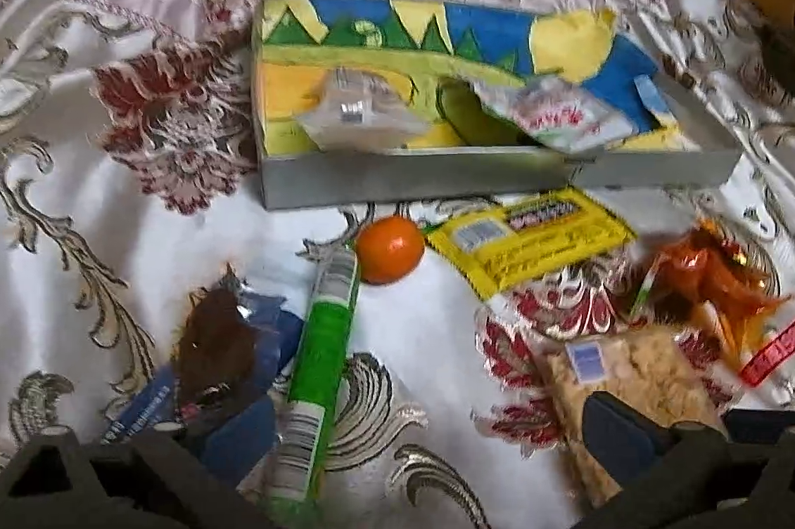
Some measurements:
Let's figure out how wide the small round orange sweet at [390, 247] is. Use inches. Leave out the unit.
Answer: 1.3
Need depth of the small round orange sweet at [390, 247] from the camera. Use inches. Leave out the unit.
Answer: 9.2
What depth does the camera see the patterned satin bedspread at [58, 161] at in inches? Leave out the unit.
Answer: 8.2
What's the length of the vector from the small round orange sweet at [390, 247] to the patterned satin bedspread at [58, 161] in inches? Leave out the unit.
Answer: 6.8
